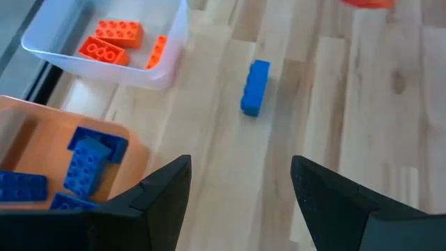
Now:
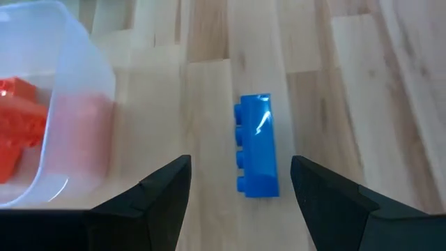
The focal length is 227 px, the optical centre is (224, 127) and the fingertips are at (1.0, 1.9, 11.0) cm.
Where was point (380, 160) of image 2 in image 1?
[318, 117]
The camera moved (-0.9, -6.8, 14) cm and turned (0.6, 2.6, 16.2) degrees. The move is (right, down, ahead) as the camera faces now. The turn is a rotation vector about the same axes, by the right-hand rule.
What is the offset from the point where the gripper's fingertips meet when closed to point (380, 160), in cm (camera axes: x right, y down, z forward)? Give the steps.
Same point in image 1: (318, 117)
Lens distortion: small
Without the rotation = (318, 117) rotated by (-0.6, -2.6, -16.2) degrees = (300, 96)
Shift in x = 300 - 380 = -80 px
Pixels from centre = 300 - 224 = 76 px
Depth = (focal length * move right - pixels from centre * move ahead) / shift = (227 * (-0.9) - 76 * 14) / (-80) = (-204.3 - 1064) / (-80) = -1268.3 / (-80) = 15.9 cm
Right of the camera = (x - centre x) * depth / focal length = (380 - 224) * 15.9 / 227 = 10.9 cm
Down from the camera = (y - centre y) * depth / focal length = (160 - 127) * 15.9 / 227 = 2.3 cm
From the fingertips = (right, down, depth) - fingertips = (10.9, 2.3, 15.9) - (1.0, 1.9, 11.0) = (9.9, 0.4, 4.9) cm
If I closed now, would that point be between the fingertips? no
